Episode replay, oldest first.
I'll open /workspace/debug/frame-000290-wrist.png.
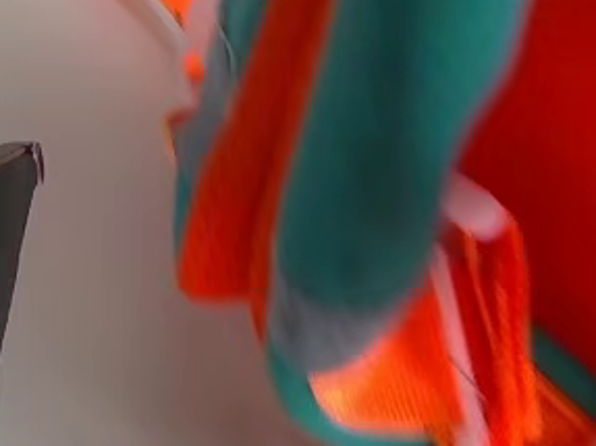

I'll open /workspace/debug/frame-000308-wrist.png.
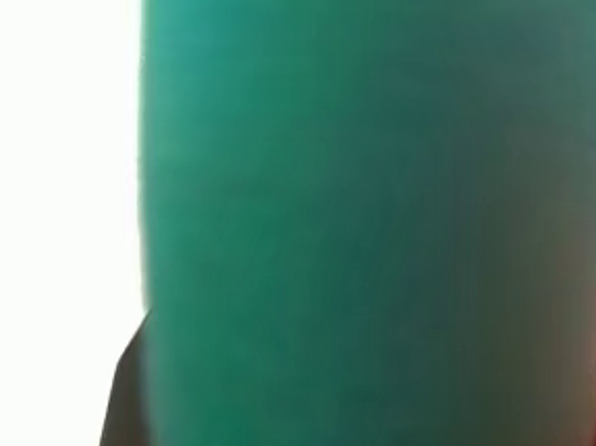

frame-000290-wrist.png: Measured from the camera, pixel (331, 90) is 8.2cm away.
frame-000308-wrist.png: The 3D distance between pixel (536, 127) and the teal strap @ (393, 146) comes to 1.1cm.
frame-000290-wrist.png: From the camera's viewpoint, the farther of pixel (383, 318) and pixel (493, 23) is pixel (383, 318).
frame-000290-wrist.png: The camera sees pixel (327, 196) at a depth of 8.8cm.
